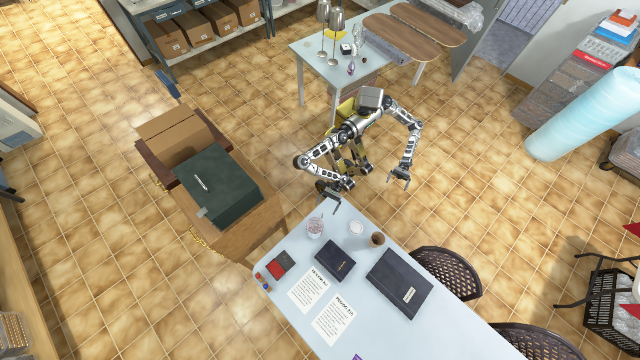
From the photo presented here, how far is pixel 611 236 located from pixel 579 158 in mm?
941

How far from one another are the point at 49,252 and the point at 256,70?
2893mm

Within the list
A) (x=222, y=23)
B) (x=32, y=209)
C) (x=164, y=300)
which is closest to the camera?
(x=164, y=300)

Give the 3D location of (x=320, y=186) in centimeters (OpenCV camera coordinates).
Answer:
(0.5, 6.4, 232.9)

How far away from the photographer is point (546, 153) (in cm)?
263.4

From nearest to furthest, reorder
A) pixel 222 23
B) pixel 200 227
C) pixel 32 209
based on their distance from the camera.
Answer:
pixel 200 227
pixel 32 209
pixel 222 23

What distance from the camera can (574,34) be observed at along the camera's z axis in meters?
2.70

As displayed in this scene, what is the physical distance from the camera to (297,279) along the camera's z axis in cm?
136.3

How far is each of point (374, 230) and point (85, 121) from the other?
3.48 m

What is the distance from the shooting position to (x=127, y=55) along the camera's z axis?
3.34 metres

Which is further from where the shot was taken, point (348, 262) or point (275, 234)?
point (275, 234)

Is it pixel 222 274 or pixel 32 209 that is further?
pixel 32 209

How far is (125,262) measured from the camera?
6.752ft

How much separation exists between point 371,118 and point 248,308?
1.75 metres

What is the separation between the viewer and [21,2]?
12.652 ft

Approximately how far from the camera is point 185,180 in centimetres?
113.6

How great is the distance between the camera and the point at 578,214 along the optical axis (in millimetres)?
2443

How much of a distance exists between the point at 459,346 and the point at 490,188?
1882 millimetres

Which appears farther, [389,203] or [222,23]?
[222,23]

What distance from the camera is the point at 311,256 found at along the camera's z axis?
1.43 metres

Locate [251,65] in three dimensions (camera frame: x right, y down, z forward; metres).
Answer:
(-0.967, -1.617, 3.343)

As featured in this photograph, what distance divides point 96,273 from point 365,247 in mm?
2275

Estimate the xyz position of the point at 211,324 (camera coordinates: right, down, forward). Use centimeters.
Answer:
(-85.6, 114.0, 186.8)
